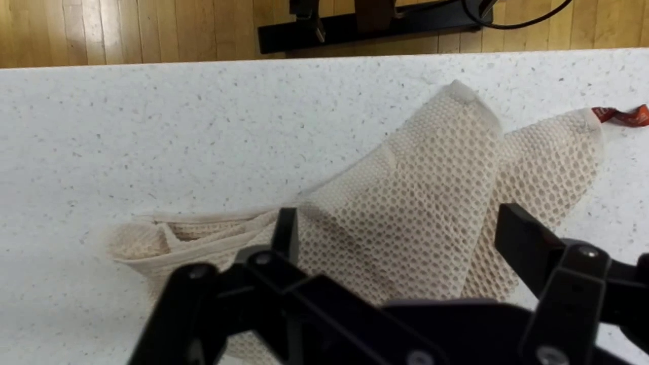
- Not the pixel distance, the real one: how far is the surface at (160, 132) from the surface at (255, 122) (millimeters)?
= 67
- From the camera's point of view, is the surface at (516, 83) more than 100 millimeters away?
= yes
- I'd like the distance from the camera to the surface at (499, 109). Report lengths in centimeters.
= 23.0
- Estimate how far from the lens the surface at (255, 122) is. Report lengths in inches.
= 9.7
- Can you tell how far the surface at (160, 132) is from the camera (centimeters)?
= 25.3
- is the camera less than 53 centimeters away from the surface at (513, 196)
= yes
